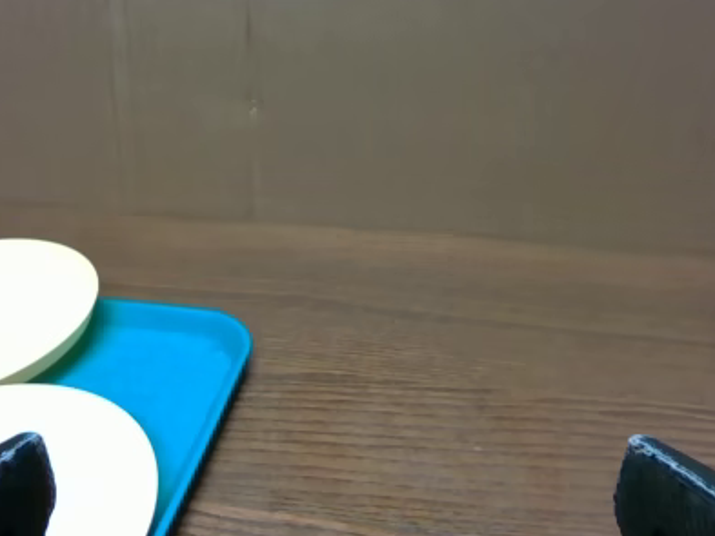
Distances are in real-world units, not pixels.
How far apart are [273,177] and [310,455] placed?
35.1cm

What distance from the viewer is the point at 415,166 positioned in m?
0.599

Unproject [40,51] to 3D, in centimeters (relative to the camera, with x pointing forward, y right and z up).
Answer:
(58.6, -32.8, 22.4)

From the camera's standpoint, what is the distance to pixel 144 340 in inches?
16.78

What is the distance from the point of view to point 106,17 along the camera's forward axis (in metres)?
0.565

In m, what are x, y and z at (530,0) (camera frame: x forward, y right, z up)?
(0.523, 0.153, 0.238)

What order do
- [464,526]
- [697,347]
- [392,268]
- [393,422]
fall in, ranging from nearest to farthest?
1. [464,526]
2. [393,422]
3. [697,347]
4. [392,268]

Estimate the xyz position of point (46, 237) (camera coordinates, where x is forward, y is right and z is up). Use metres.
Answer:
(0.582, -0.316, 0.031)

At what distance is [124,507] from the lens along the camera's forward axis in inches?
11.42

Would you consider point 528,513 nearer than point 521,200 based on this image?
Yes

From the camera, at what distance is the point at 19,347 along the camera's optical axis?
40.2cm

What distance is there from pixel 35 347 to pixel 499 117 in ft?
1.461

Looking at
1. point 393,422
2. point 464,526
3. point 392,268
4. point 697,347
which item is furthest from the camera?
point 392,268

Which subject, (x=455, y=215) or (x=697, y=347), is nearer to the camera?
(x=697, y=347)

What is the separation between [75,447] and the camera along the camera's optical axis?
1.068ft

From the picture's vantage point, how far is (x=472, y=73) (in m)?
0.555

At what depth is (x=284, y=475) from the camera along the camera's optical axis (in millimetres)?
327

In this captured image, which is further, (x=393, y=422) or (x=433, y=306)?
(x=433, y=306)

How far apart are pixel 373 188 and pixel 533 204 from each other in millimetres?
163

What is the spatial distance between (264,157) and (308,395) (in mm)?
306

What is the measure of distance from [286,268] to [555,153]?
28.3cm

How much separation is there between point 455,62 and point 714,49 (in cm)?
22.4

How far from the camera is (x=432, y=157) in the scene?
23.33 inches
